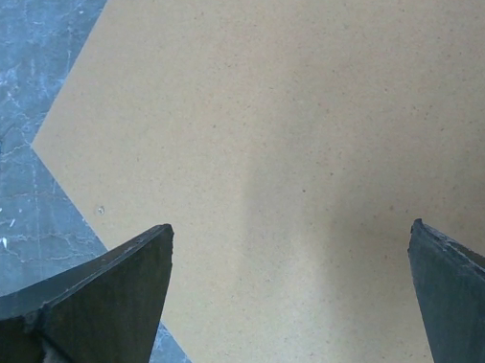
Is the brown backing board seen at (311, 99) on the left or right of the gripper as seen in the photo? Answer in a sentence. For alignment with the brown backing board seen at (311, 99), the direction of travel is right.
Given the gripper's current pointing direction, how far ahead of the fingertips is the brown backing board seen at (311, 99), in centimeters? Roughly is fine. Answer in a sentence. Along the tool axis, the brown backing board seen at (311, 99) sits beyond the tool tip by 8 centimeters.
